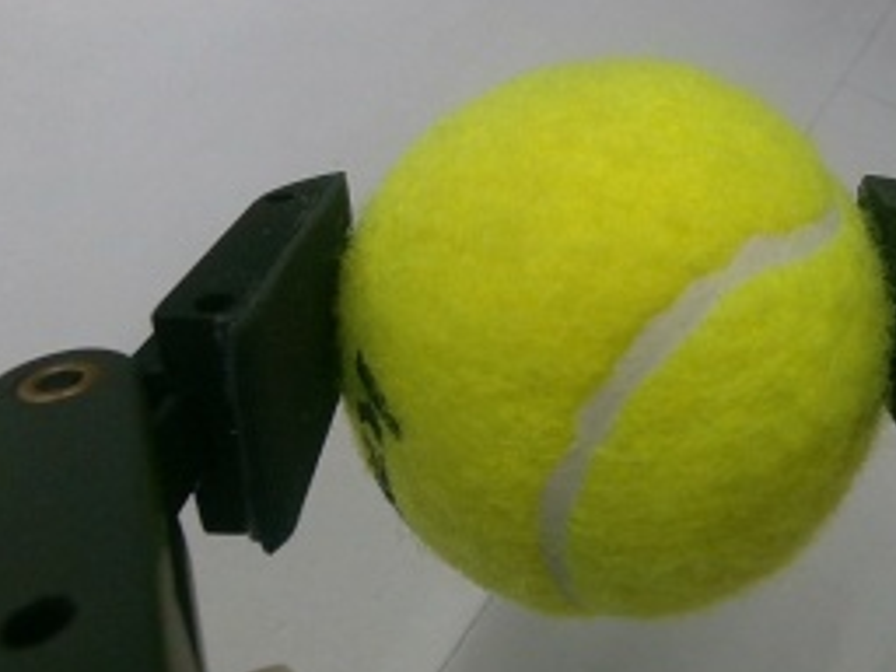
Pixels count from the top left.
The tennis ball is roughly 62 millimetres across.
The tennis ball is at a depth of 72 millimetres.
